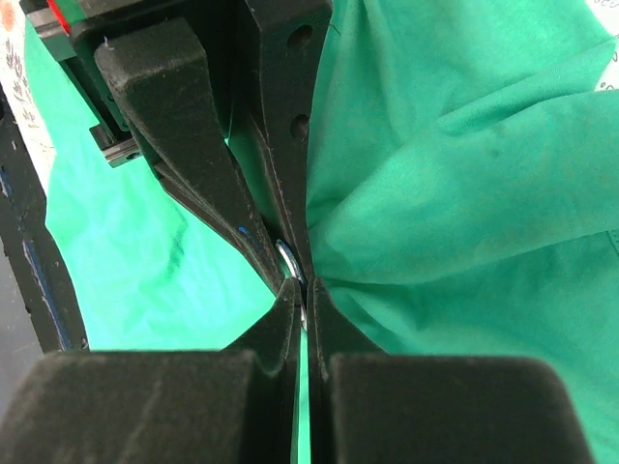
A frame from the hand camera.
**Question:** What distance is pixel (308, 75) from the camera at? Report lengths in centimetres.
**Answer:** roughly 11.2 centimetres

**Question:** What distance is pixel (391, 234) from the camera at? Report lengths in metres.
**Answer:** roughly 0.175 metres

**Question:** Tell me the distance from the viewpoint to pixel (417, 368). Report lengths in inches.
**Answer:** roughly 1.3 inches

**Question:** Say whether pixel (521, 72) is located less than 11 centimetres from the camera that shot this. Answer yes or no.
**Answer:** no

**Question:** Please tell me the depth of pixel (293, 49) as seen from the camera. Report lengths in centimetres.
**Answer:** roughly 10.1 centimetres

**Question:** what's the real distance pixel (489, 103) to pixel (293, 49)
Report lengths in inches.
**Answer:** roughly 4.0 inches

